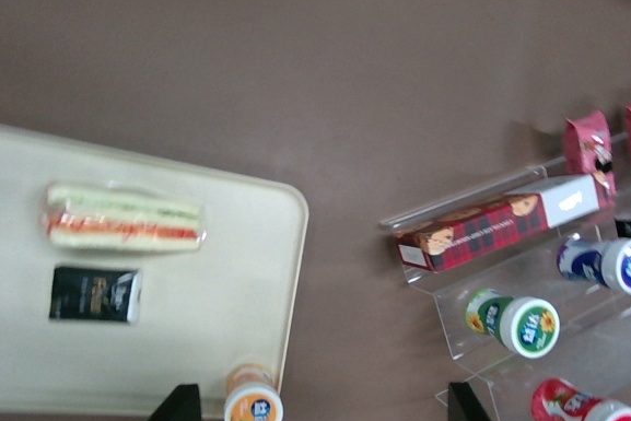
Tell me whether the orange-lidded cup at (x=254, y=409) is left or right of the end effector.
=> left
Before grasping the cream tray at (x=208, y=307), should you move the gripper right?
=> no
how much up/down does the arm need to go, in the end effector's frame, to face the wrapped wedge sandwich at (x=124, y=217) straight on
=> 4.7 cm up
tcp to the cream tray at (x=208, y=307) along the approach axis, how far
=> about 30.3 cm
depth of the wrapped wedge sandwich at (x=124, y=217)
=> about 37.8 cm
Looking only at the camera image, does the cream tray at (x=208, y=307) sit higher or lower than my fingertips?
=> higher
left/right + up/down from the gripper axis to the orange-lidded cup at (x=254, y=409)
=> 8.7 cm left, then 13.7 cm down
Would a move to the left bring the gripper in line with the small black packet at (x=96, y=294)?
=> yes
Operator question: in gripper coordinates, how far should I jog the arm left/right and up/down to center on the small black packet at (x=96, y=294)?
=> 24.2 cm left, then 3.0 cm down
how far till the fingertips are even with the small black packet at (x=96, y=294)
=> about 24.8 cm
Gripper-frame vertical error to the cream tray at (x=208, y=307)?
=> 5.8 cm down
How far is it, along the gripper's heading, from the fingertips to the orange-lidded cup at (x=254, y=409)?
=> about 22.9 cm
